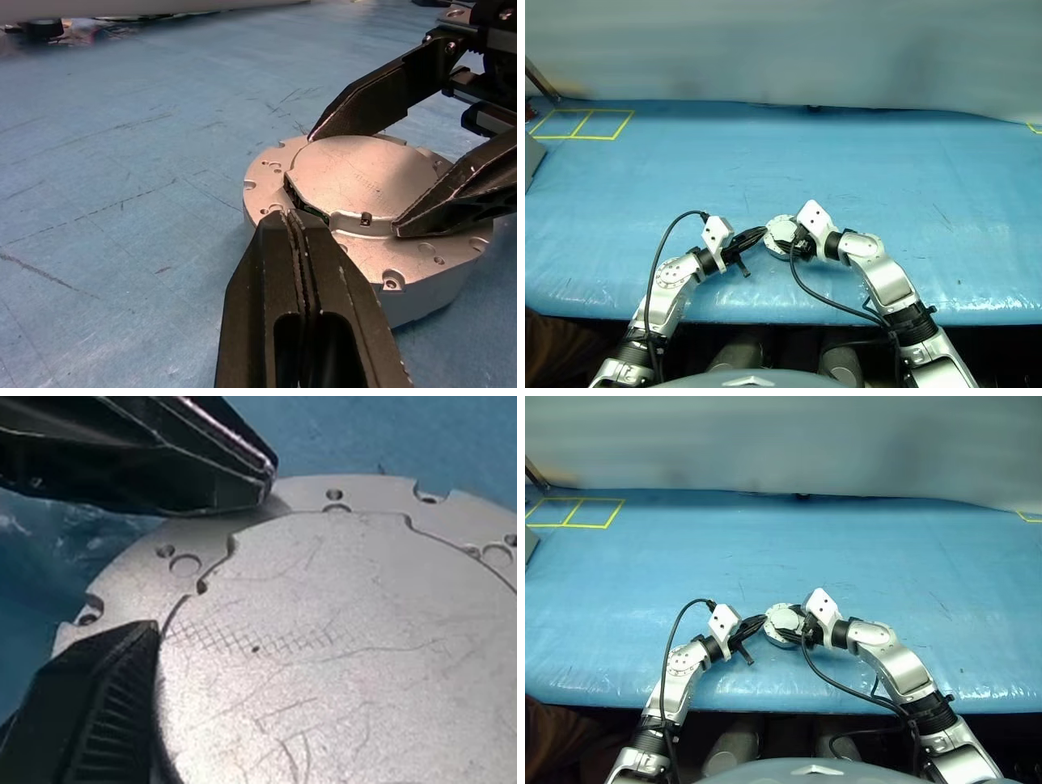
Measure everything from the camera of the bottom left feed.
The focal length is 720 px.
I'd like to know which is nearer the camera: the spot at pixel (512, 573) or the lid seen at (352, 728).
The lid seen at (352, 728).
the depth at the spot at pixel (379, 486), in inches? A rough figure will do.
Roughly 5 in.
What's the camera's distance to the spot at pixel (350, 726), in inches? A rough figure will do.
Roughly 4 in.
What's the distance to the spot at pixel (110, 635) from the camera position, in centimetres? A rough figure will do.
Roughly 10 cm.
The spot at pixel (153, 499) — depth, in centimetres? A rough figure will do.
Roughly 12 cm.
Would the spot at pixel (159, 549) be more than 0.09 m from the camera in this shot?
Yes.
